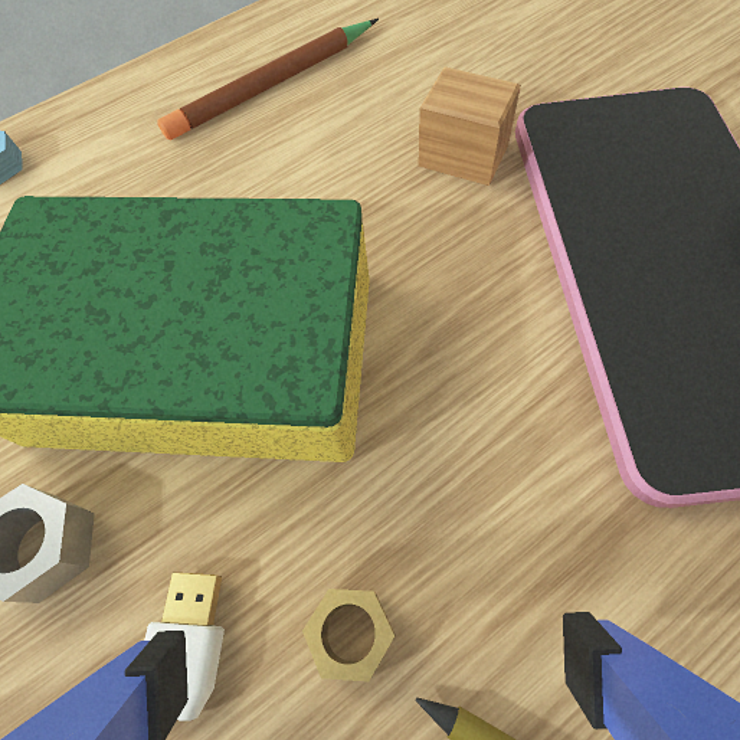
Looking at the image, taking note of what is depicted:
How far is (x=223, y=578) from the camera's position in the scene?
0.137 metres

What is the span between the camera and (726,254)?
0.162 meters

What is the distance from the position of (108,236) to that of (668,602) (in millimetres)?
179

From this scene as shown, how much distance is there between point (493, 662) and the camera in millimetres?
124

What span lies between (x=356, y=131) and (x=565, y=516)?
0.547 ft

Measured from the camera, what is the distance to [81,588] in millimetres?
139

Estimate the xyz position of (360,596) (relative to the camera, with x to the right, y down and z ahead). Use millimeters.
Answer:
(-2, 56, 123)

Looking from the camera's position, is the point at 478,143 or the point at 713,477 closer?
the point at 713,477

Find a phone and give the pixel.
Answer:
(667, 287)

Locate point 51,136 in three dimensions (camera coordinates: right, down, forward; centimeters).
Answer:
(-13.6, -10.0, 22.2)

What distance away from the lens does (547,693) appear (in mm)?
120

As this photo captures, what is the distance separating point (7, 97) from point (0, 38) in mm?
45

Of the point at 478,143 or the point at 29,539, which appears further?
the point at 478,143

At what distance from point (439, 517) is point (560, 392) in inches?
2.11

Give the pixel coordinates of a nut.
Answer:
(321, 638)

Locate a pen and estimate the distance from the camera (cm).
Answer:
(259, 79), 21.9 cm

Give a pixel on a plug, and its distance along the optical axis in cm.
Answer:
(202, 638), 12.3 cm

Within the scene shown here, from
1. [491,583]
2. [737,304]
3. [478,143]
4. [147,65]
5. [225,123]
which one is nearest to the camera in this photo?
[491,583]

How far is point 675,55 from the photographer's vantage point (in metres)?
0.219

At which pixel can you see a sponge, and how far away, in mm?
[174,326], 130 mm

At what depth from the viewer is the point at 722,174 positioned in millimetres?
177

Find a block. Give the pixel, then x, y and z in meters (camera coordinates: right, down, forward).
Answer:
(467, 124), at (0.033, -0.083, 0.174)

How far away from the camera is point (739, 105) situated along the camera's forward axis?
20.3cm
